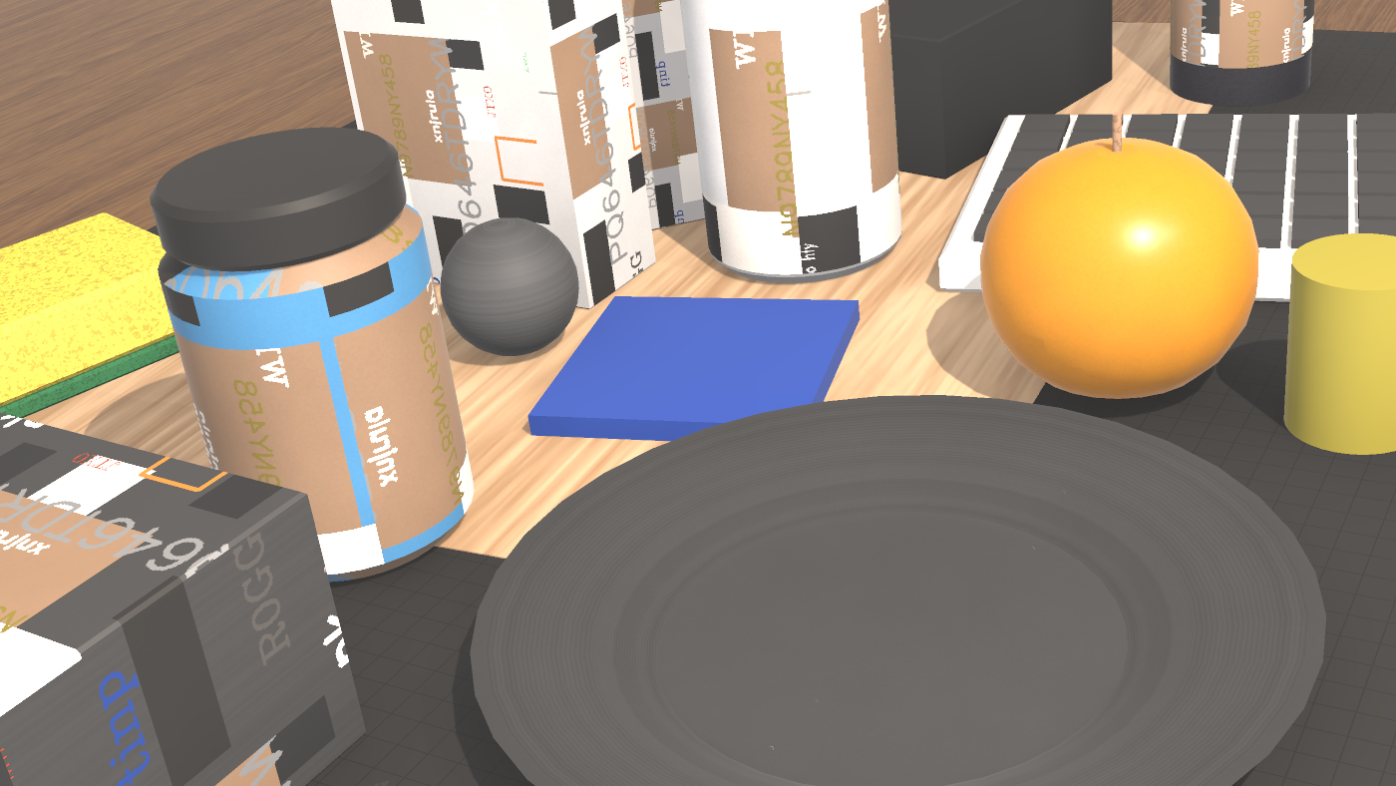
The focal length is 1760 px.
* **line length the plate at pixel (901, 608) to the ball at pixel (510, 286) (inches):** 7.1
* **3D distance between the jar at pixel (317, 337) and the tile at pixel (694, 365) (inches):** 5.5
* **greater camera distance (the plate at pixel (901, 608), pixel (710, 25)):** pixel (710, 25)
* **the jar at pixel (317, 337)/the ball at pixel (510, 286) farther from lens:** ball
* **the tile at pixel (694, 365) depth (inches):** 20.3
